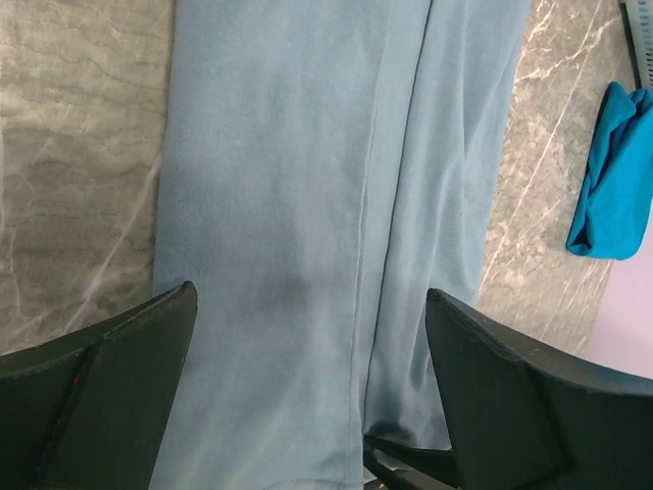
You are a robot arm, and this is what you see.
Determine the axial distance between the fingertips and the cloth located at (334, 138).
0.085 m
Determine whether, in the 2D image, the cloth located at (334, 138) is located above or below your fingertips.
above
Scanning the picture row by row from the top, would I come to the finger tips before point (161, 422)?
yes
